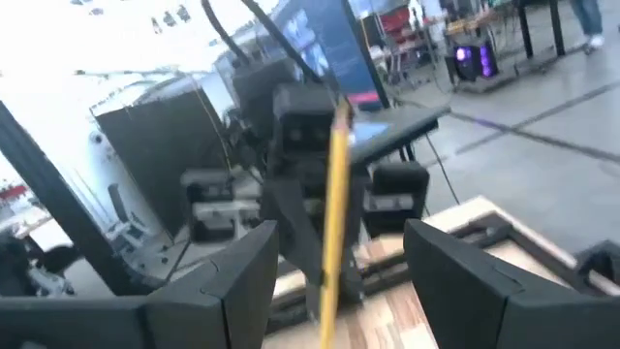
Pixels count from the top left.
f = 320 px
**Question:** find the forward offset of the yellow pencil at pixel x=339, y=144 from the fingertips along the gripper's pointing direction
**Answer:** The yellow pencil at pixel x=339, y=144: 1.8 inches.

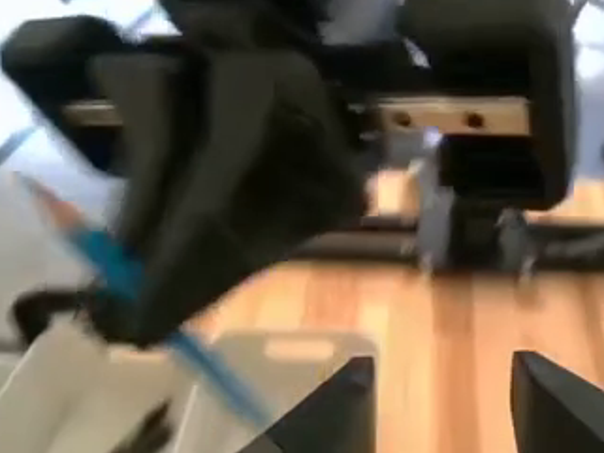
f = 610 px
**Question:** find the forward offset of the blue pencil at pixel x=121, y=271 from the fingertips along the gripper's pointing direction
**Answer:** The blue pencil at pixel x=121, y=271: 1.6 inches.

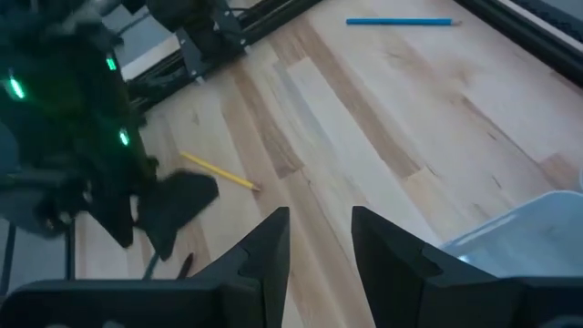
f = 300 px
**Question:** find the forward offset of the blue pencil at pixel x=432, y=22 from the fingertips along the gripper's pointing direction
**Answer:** The blue pencil at pixel x=432, y=22: 15.2 inches.

